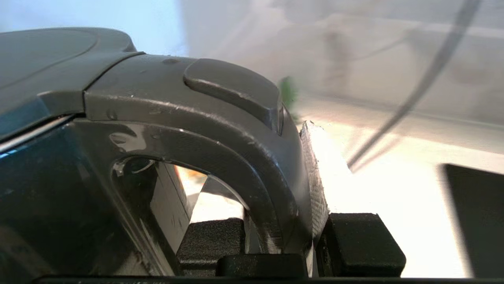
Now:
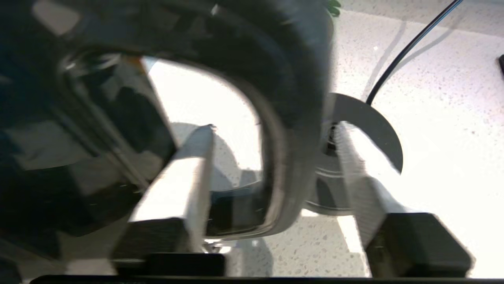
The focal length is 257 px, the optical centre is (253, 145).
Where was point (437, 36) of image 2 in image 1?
[391, 142]
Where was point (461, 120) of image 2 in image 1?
[409, 228]
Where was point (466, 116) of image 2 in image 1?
[414, 225]
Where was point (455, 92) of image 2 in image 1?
[405, 198]
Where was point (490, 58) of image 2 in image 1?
[438, 163]
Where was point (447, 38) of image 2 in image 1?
[400, 144]
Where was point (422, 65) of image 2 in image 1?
[377, 170]
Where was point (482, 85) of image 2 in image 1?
[430, 191]
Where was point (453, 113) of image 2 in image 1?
[402, 221]
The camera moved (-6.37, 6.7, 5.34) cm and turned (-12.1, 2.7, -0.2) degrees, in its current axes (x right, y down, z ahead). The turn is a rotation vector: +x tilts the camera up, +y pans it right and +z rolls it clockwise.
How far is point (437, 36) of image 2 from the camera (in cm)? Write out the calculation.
Same point in image 1: (391, 142)
Lens distortion: small
Corrected for the turn = (391, 142) rotated by (12.1, -2.7, 0.2) degrees = (379, 88)
Shift in x = 379 - 437 = -58 px
Pixels from centre = 379 - 253 = 126 px
Depth = (focal length * move right - pixels from centre * move ahead) / shift = (257 * (-6.37) - 126 * 5.34) / (-58) = (-1637.09 - 672.84) / (-58) = -2309.93 / (-58) = 39.8 cm
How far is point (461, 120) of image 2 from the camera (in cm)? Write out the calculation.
Same point in image 1: (409, 228)
Lens distortion: small
Corrected for the turn = (409, 228) rotated by (12.1, -2.7, 0.2) degrees = (386, 170)
Shift in x = 386 - 461 = -75 px
Pixels from centre = 386 - 253 = 133 px
Depth = (focal length * move right - pixels from centre * move ahead) / shift = (257 * (-6.37) - 133 * 5.34) / (-75) = (-1637.09 - 710.22) / (-75) = -2347.31 / (-75) = 31.3 cm
